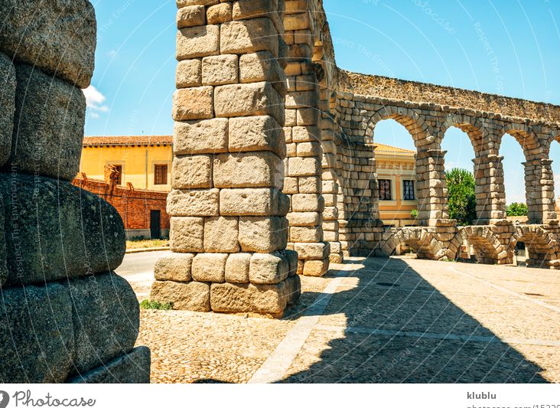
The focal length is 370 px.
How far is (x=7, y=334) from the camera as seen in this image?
126 cm

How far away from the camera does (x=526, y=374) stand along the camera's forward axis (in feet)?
10.2

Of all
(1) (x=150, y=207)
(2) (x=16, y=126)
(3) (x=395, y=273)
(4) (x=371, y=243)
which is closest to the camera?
(2) (x=16, y=126)

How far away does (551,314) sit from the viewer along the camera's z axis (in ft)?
18.1

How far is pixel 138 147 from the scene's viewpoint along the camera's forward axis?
3040 cm

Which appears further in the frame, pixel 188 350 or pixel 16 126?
pixel 188 350

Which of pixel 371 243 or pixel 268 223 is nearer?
pixel 268 223

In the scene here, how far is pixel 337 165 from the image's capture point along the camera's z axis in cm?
1456

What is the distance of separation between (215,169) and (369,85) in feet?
45.8

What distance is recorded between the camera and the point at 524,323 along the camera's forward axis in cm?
492

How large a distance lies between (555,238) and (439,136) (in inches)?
363

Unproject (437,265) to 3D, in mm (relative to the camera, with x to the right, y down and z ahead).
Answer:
(5775, 2243, 13443)

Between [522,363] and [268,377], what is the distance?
7.72 feet

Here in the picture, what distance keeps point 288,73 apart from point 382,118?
9.35m

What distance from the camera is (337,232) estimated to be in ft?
40.2

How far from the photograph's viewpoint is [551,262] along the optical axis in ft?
65.1

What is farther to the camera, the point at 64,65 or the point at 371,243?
the point at 371,243

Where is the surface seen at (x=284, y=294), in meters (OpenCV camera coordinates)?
(0.06, 1.20, 4.89)

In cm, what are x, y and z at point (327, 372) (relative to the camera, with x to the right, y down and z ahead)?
(39, 139, 303)

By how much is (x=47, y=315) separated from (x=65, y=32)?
125cm

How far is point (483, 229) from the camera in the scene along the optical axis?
1796 centimetres

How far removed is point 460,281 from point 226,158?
7.21 m

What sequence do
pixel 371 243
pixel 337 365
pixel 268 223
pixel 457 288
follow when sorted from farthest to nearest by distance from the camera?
pixel 371 243
pixel 457 288
pixel 268 223
pixel 337 365
